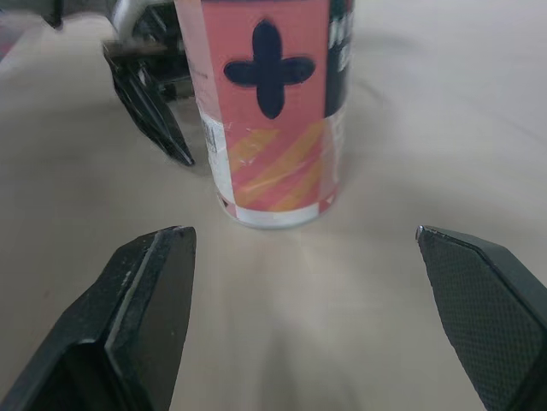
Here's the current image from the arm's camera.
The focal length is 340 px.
the tube at (273, 111) to point (181, 246) dist (mm) ... 62
estimated depth of the tube at (273, 111) (mm) ... 121
point (133, 305) depth (mm) ... 59
camera-to-point (217, 170) distance (mm) ... 151
point (181, 246) range from camera (mm) ... 84
point (348, 223) ↔ point (164, 175) distance (mm) ... 105
closer to viewer point (164, 175) vs point (348, 223) ... point (348, 223)
camera range to point (296, 241) (mm) ... 147
